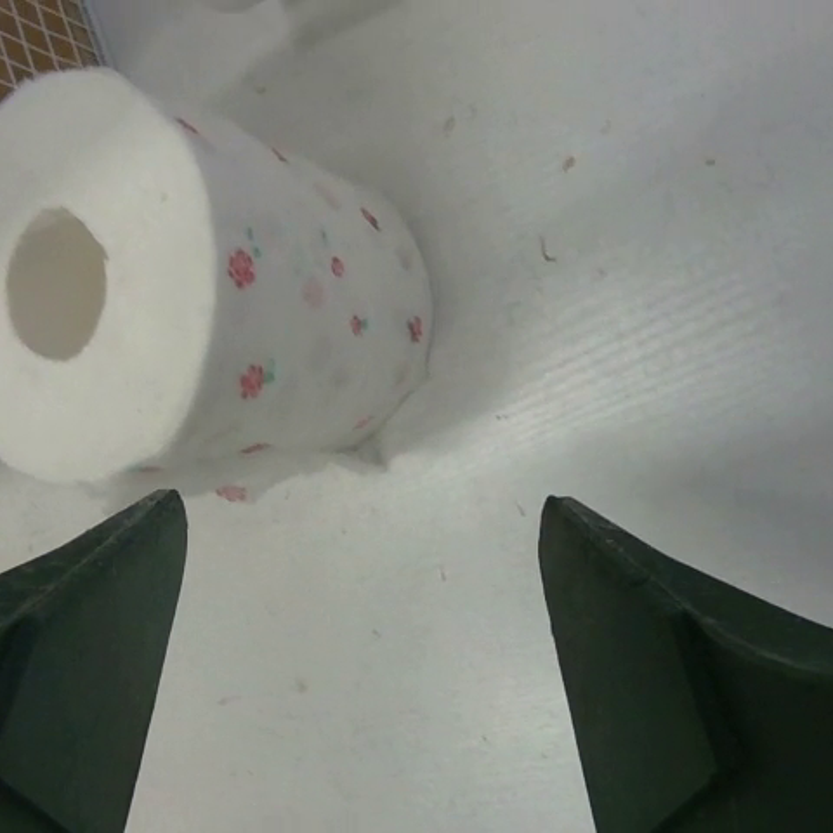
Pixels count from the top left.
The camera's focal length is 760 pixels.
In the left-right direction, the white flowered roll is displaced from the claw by 46 mm left.
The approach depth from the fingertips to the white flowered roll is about 53 mm.
